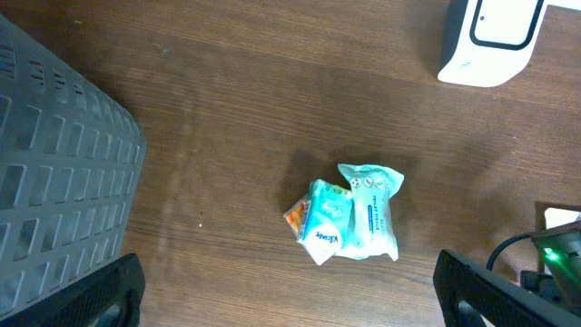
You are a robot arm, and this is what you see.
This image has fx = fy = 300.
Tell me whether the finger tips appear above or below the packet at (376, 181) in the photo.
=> In the photo, the finger tips are below the packet at (376, 181).
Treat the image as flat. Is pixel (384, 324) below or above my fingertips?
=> In the image, pixel (384, 324) is below the fingertips.
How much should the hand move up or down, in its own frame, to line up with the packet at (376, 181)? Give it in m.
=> It's 0.101 meters down.
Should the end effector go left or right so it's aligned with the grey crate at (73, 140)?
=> Easy: left.
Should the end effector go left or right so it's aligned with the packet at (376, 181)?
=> Easy: right.
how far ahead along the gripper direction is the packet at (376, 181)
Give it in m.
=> Approx. 0.236 meters.
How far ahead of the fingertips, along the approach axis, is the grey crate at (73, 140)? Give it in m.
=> About 0.142 meters, forward only.
